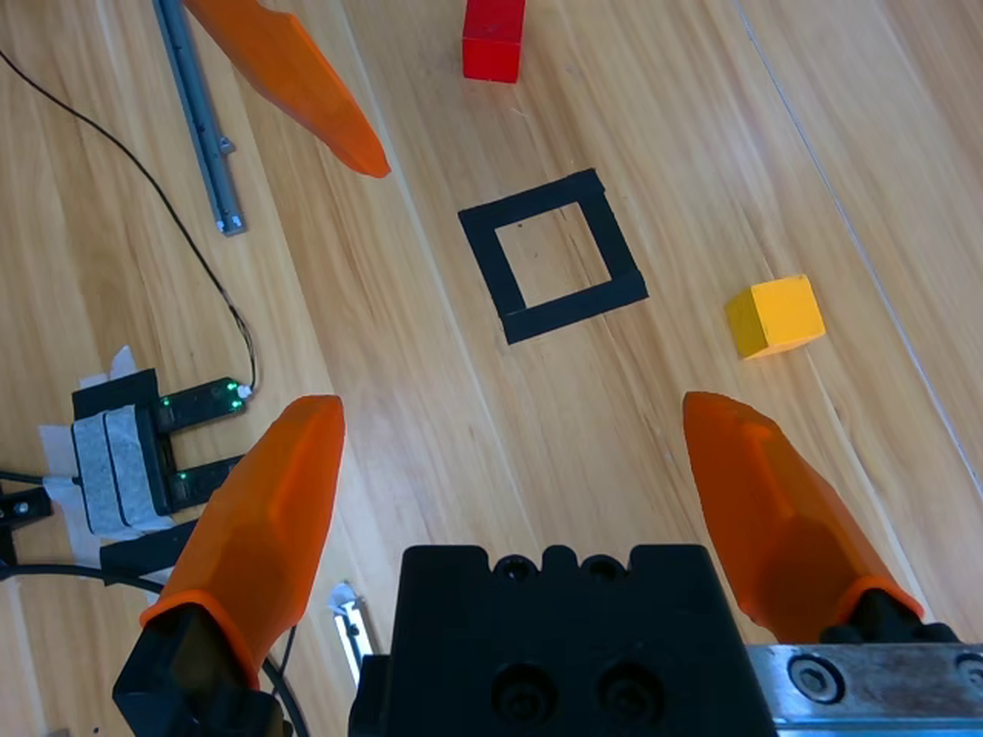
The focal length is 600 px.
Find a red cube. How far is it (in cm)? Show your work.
Position in the image: (486, 57)
Edge pixels: (462, 37), (521, 42)
Size in pixels = √((521 - 462)² + (42 - 37)²) = 59 px
True size ≈ 3.9 cm
Depth = focal length × true size / size in pixels = 600 × 3.9 / 59 = 39.7 cm
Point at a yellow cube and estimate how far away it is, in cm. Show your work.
Position in the image: (773, 315)
Edge pixels: (763, 284), (785, 349)
Size in pixels = √((785 - 763)² + (349 - 284)²) = 69 px
True size ≈ 4.3 cm
Depth = focal length × true size / size in pixels = 600 × 4.3 / 69 = 37.4 cm
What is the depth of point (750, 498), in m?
0.115
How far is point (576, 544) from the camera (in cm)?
38.3
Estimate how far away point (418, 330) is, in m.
0.407
